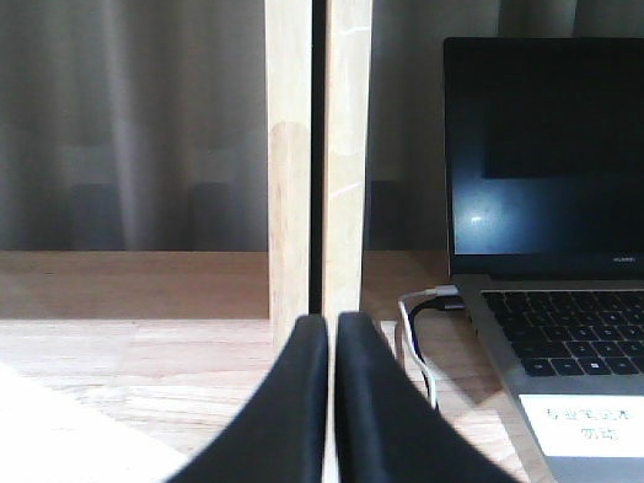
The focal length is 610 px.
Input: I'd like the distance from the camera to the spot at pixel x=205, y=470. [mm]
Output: That's 73 millimetres.
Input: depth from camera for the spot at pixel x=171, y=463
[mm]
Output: I'd say 353 millimetres.
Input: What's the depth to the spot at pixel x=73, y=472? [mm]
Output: Approximately 344 millimetres.
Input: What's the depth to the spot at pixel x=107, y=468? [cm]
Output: It's about 34.7 centimetres away.
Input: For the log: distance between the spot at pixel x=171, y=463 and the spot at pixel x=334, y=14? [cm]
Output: Roughly 26.1 centimetres in a straight line.
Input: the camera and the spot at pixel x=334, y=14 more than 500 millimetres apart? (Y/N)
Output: N
